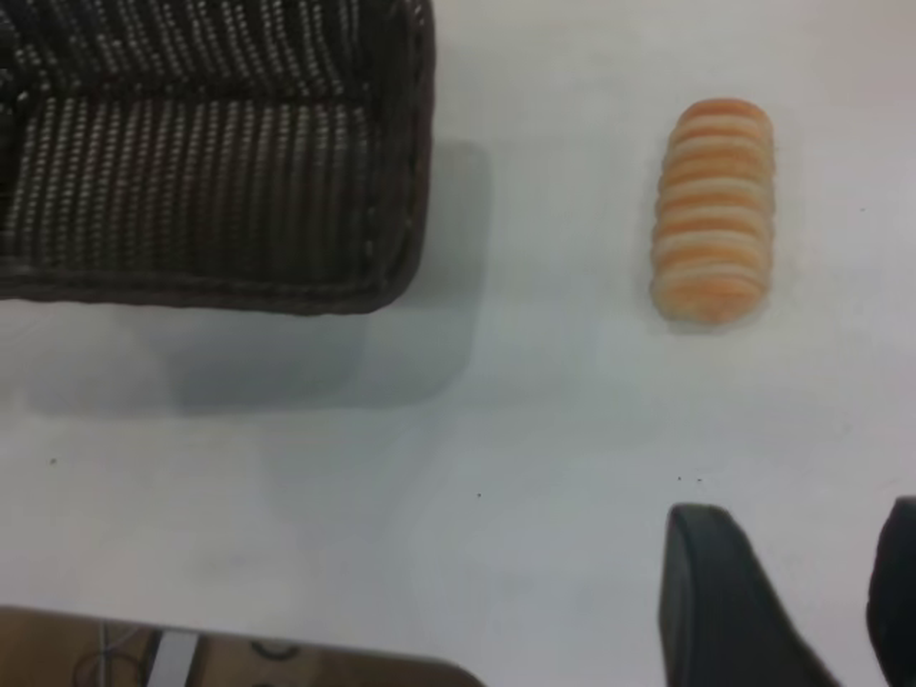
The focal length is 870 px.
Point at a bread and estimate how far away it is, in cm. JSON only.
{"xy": [714, 211], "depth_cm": 47.6}
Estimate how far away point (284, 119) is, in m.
0.581
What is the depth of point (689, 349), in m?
0.480
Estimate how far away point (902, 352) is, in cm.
45.2
